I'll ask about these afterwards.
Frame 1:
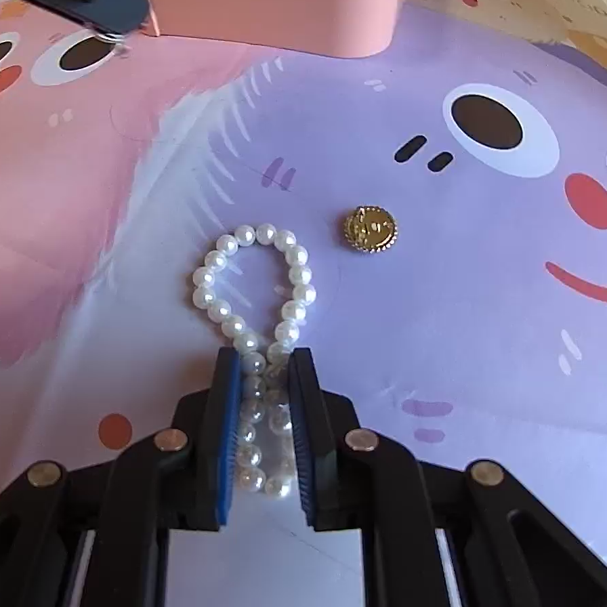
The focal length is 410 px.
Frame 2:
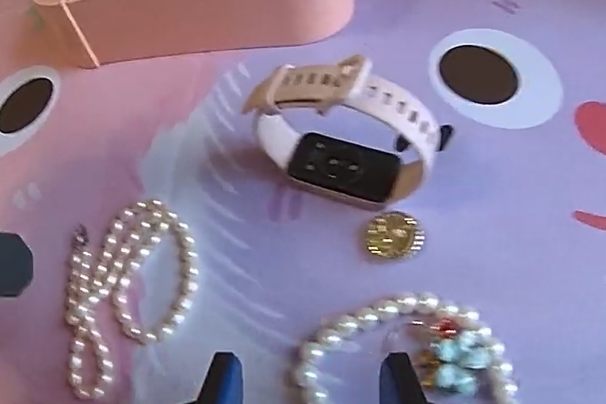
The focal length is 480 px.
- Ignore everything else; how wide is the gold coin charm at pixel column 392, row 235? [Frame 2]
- Around 0.9 inches
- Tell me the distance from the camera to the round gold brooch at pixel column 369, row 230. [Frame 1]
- Around 5.9 inches
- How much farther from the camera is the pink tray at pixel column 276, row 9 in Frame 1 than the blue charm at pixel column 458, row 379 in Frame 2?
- 1.7 inches
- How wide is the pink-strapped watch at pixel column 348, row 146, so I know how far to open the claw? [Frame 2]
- Around 2.6 inches
